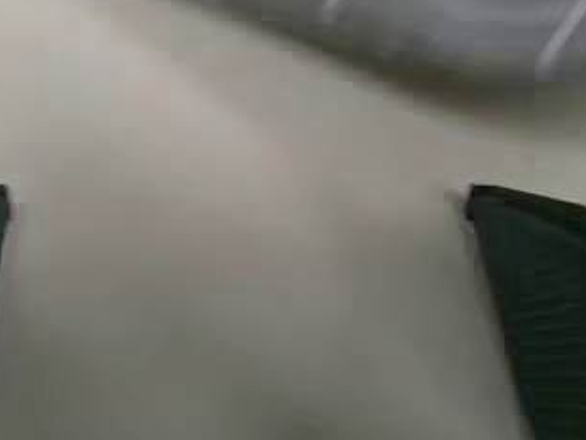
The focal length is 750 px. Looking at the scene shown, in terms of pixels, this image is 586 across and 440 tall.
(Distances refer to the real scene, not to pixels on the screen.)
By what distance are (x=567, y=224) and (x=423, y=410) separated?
2.8 centimetres

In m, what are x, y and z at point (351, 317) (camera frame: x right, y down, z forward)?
(0.007, 0.012, 0.101)

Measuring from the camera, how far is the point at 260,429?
9.2cm

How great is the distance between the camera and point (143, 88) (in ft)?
0.40

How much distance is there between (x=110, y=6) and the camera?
0.13 metres

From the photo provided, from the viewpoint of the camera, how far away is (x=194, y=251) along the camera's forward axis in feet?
0.34

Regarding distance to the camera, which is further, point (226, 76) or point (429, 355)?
point (226, 76)

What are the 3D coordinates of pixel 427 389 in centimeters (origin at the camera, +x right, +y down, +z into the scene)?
(1.6, 2.0, 9.7)

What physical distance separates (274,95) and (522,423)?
0.194ft

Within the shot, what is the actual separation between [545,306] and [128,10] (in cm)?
8.7

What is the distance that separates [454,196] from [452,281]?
1.4cm

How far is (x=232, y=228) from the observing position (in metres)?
0.11

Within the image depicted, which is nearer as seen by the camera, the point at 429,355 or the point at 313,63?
the point at 429,355

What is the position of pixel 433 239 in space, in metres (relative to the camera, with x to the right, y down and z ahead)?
(0.019, 0.003, 0.109)

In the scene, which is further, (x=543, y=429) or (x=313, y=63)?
(x=313, y=63)

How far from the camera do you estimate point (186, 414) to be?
0.300 feet

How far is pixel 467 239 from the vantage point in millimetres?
110

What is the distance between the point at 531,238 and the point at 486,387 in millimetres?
21

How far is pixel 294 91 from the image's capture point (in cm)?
12.3

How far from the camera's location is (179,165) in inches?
4.47
